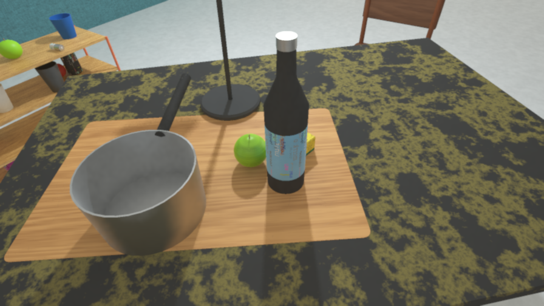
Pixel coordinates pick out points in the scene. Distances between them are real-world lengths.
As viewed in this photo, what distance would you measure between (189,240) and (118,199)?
182 millimetres

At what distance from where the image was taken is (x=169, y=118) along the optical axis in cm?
59.9

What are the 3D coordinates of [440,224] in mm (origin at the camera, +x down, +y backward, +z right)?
(129, -541, 301)

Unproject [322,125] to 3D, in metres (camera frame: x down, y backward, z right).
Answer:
(-0.068, -0.757, 0.127)

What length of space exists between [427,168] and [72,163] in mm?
780

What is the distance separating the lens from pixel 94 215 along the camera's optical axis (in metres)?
0.436

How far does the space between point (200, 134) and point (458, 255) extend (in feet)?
1.915

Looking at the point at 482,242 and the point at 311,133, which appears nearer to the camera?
the point at 482,242

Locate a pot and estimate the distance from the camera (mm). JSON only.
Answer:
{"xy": [142, 185], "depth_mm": 623}

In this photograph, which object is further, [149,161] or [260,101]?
[260,101]

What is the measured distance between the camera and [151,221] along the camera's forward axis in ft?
1.502

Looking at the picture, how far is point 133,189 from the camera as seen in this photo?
2.022 ft

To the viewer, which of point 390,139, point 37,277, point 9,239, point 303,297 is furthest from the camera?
point 390,139

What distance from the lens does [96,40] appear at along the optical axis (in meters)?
1.338

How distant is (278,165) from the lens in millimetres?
550

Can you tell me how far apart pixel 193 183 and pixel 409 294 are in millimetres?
376

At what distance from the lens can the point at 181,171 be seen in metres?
0.639

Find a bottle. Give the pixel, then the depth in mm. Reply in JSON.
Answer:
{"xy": [286, 121], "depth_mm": 478}

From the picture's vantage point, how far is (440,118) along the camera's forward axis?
0.769 m
